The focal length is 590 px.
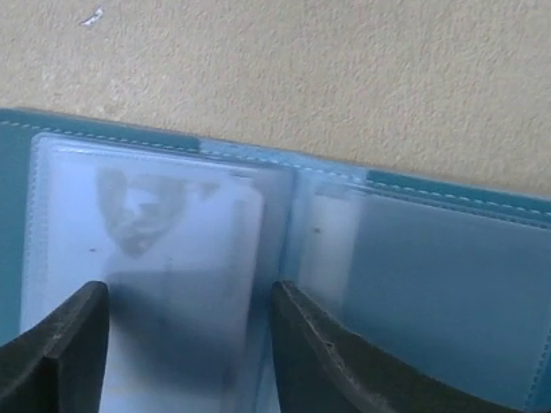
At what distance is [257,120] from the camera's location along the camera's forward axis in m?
0.150

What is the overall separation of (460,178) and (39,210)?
11.0 cm

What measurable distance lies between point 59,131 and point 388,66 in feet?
0.280

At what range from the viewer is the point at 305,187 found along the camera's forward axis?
0.151m

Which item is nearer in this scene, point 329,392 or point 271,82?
point 329,392

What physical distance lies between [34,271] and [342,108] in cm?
9.5

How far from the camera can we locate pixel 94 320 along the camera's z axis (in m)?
0.121

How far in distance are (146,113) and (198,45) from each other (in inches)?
0.87

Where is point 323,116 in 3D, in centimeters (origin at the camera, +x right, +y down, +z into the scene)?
(1.1, -2.2, 14.8)

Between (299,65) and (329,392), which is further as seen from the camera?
(299,65)

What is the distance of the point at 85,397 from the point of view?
10.9cm

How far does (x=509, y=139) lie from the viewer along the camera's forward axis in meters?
0.146

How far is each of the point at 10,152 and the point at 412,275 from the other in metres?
0.113

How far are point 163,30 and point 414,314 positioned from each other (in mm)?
96

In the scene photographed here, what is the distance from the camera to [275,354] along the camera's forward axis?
0.470ft

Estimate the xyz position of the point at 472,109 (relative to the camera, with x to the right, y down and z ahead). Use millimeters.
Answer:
(45, -22, 145)

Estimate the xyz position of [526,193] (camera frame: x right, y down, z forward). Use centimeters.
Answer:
(5.9, -0.3, 14.8)

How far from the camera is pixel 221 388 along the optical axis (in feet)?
0.514

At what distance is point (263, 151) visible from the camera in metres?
0.151

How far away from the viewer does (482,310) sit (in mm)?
154
